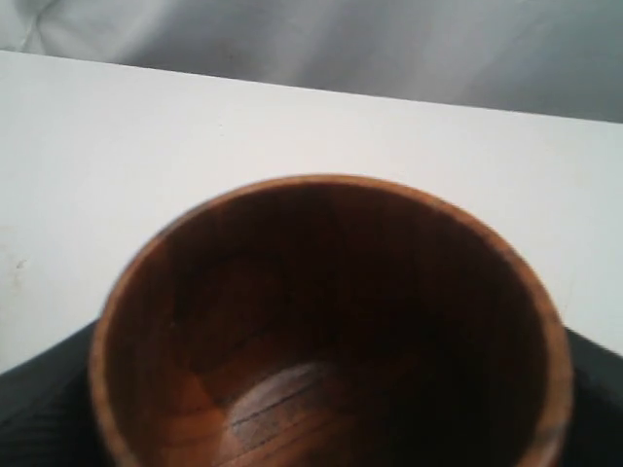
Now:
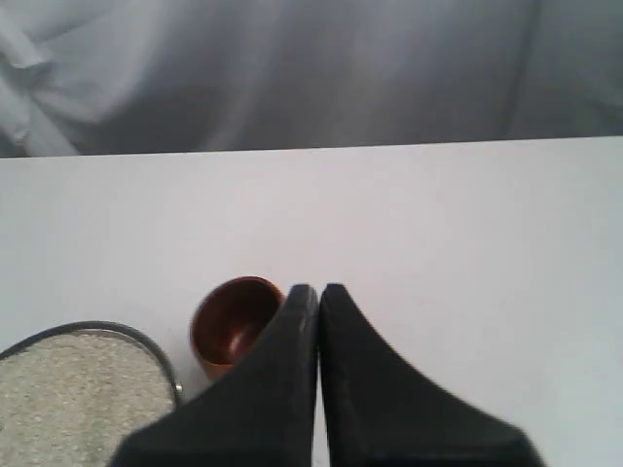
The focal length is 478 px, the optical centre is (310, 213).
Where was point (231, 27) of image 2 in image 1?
out of view
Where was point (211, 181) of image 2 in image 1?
[219, 102]
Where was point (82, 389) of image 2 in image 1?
out of view
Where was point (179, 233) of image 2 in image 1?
[142, 143]
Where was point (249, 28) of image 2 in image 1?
out of view
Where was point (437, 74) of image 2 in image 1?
[556, 93]
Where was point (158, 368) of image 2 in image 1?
out of view
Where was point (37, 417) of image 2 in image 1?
out of view
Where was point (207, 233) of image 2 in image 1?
[185, 150]
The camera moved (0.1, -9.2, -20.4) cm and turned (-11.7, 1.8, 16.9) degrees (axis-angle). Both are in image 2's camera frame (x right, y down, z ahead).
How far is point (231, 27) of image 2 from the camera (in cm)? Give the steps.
In image 1: out of view, so can't triangulate
Depth ≈ 69.0 cm
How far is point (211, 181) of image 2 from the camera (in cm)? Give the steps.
In image 1: (219, 102)
Lens distortion: small
Without the rotation = (219, 102) rotated by (11.7, -1.8, -16.9) degrees = (151, 30)
Shift in y = 30 - 181 = -151 px
Pixels from centre = 30 - 213 = -183 px
Depth = (focal length · move down - pixels from centre · move ahead) / shift = (478 · (-9.2) - (-183) · (-20.4)) / (-151) = (-4397.6 - 3733.2) / (-151) = -8130.8 / (-151) = 53.8 cm
